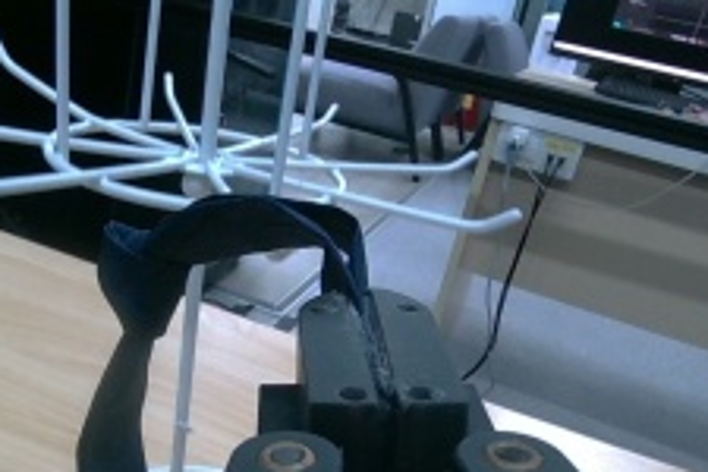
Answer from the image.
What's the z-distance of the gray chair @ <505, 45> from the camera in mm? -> roughly 2963 mm
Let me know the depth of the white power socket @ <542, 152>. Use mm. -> roughly 1370 mm
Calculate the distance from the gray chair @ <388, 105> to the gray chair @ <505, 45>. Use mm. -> roughly 556 mm
